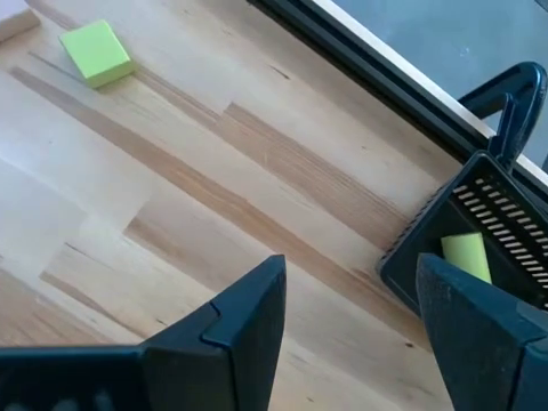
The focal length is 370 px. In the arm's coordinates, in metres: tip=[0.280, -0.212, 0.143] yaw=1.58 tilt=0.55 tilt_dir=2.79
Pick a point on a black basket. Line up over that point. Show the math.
Black basket: at (509, 247)
Going straight down, the gripper lands at: (289, 265)
Error right in the image ≈ 0.171 m
Error up in the image ≈ 0.014 m
Image right, in the arm's axes = (cos(yaw), sin(yaw)) = (cos(1.58), sin(1.58)) = (-0.009, 1.000)
Image up, in the arm's axes = (-sin(yaw), cos(yaw)) = (-1.000, -0.009)
Move = error right × image right + error up × image up = 0.171 × (-0.009, 1.000) + 0.014 × (-1.000, -0.009) = (-0.016, 0.171) m
New position = tip + move = (0.280, -0.212) + (-0.016, 0.171) = (0.264, -0.041) m
Distance to move = √((-0.016)² + 0.171²) = 0.172 m
Already lined up (within 0.02 m)? 0.172 ≥ 0.02, so no
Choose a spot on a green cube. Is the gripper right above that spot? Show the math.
Green cube: at (98, 54)
Going straight down, the gripper lands at: (289, 265)
Error right in the image ≈ -0.124 m
Error up in the image ≈ 0.130 m
Image right, in the arm's axes = (cos(yaw), sin(yaw)) = (cos(1.58), sin(1.58)) = (-0.009, 1.000)
Image up, in the arm's axes = (-sin(yaw), cos(yaw)) = (-1.000, -0.009)
Move = error right × image right + error up × image up = -0.124 × (-0.009, 1.000) + 0.130 × (-1.000, -0.009) = (-0.129, -0.125) m
New position = tip + move = (0.280, -0.212) + (-0.129, -0.125) = (0.151, -0.337) m
Distance to move = √((-0.129)² + (-0.125)²) = 0.180 m
Lined up (within 0.02 m)? 0.180 ≥ 0.02, so no
